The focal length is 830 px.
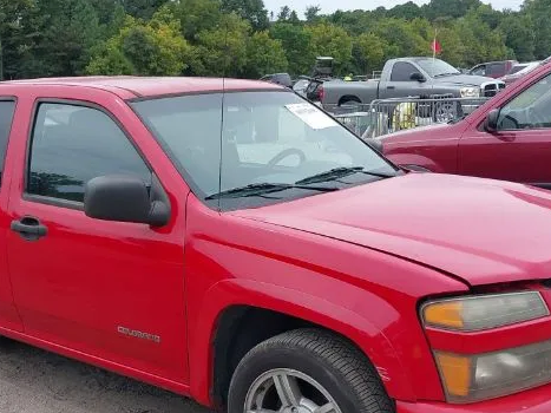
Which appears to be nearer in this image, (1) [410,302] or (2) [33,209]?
(1) [410,302]

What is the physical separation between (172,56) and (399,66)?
43.8 feet

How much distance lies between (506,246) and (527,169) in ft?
12.9

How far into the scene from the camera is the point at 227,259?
327cm

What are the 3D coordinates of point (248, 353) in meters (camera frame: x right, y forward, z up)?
(-0.11, 3.26, -0.58)

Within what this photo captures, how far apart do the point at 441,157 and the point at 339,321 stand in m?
4.47

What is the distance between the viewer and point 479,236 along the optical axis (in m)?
3.14

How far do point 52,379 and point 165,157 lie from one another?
73.5 inches

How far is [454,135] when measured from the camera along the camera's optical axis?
23.5 ft

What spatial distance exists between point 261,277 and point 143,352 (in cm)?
85

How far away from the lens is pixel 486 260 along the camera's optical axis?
292cm

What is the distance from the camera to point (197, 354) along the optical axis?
3427mm

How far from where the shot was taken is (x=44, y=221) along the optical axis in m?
3.94

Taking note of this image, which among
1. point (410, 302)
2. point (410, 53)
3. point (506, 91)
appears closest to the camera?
point (410, 302)

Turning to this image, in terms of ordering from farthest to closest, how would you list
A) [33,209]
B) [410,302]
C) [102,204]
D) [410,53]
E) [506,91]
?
[410,53], [506,91], [33,209], [102,204], [410,302]

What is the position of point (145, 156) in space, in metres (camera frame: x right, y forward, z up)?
(-0.58, 3.65, 0.22)

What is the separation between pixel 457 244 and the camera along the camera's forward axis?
9.95 feet

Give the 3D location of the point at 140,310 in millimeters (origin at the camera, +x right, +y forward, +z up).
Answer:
(-597, 3612, -463)

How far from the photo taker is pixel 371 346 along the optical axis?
2.87 metres

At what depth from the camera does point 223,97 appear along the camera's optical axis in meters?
4.10

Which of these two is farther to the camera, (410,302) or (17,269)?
(17,269)

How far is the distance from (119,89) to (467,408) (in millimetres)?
2233

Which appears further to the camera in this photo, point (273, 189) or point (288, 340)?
point (273, 189)
